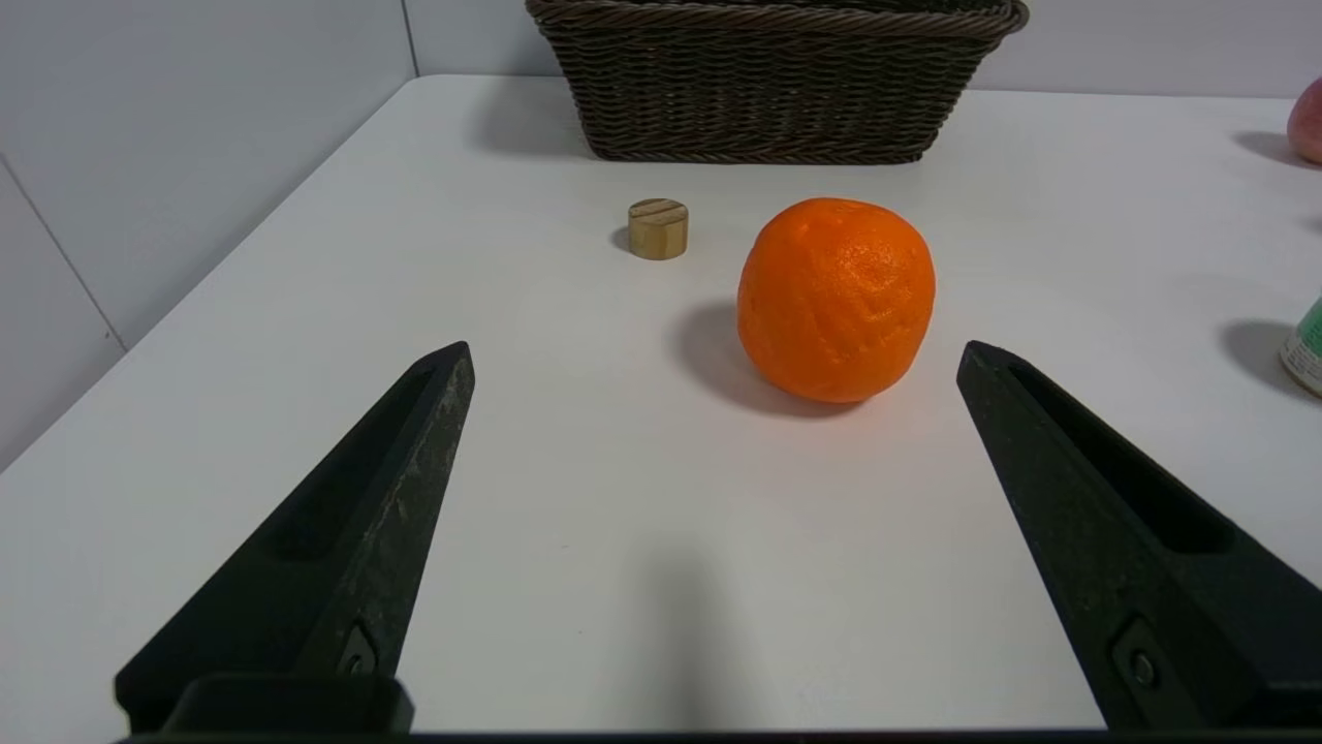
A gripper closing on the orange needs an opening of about 70 mm.
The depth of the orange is 228 mm.
